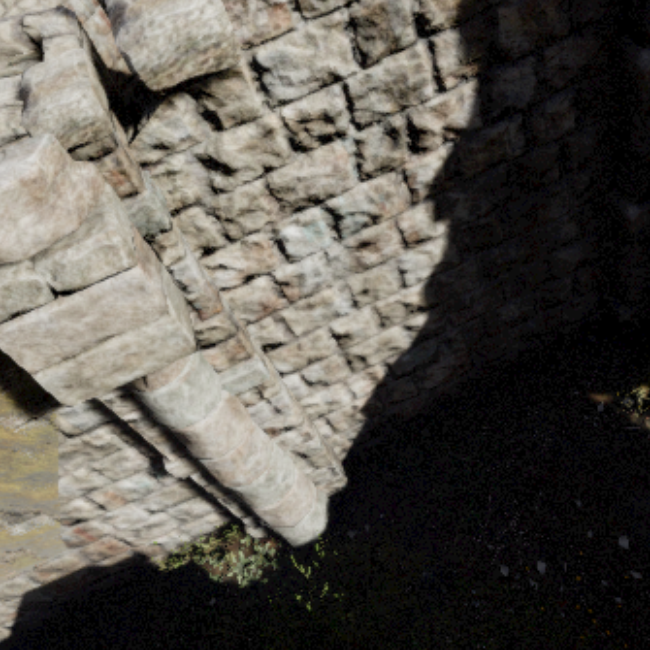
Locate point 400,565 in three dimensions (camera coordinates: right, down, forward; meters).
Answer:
(0.82, 2.60, 7.29)

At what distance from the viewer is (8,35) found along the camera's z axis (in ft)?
12.7

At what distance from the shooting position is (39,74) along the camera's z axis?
3527 mm

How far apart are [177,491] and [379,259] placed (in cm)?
366

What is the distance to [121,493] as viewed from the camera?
688cm

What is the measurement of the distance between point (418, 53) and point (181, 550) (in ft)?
21.9

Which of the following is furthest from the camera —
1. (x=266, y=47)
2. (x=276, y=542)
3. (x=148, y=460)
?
(x=276, y=542)

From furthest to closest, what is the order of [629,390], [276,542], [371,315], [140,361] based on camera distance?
[276,542] > [629,390] > [371,315] > [140,361]

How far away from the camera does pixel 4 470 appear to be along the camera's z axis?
596 centimetres

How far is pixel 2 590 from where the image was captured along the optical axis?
7591 mm

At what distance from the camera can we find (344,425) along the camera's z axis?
7.34 m

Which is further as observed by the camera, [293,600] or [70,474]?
[293,600]

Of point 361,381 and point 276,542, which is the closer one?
point 361,381

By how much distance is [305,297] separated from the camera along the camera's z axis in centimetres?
555

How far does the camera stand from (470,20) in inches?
160

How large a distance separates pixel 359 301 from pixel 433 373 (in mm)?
1781

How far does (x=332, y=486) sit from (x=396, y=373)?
1.68m

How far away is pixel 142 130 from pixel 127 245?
0.85 metres

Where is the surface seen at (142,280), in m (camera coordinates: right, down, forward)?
(-1.11, -0.28, 3.73)

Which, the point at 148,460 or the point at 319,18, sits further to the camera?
the point at 148,460

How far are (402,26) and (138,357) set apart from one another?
9.30 feet

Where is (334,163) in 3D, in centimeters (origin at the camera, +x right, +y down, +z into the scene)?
(7, -123, 457)

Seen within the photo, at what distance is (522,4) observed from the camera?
4108 millimetres
